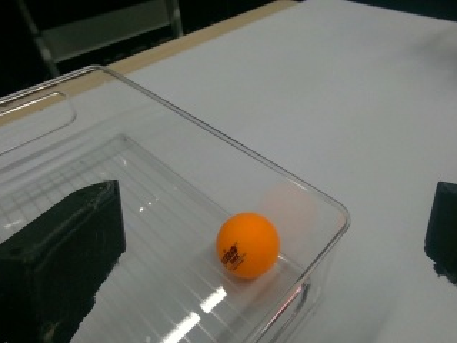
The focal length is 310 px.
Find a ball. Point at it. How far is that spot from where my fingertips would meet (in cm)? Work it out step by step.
Where the fingertips would meet: pixel (273, 192), depth ~ 11.4 cm
Ball: pixel (249, 243), depth ~ 18.4 cm
Forward = object depth - fingertip depth = 18.4 - 11.4 = 7.0 cm
Right of the fingertips ~ -0.8 cm
Down from the fingertips ~ 3.5 cm
Straight-line distance = sqrt(forward**2 + right**2 + down**2) = sqrt(7.0**2 + (-0.8)**2 + 3.5**2) = 7.9 cm
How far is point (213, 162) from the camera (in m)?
0.230
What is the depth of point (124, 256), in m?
0.228
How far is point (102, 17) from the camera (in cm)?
164.4
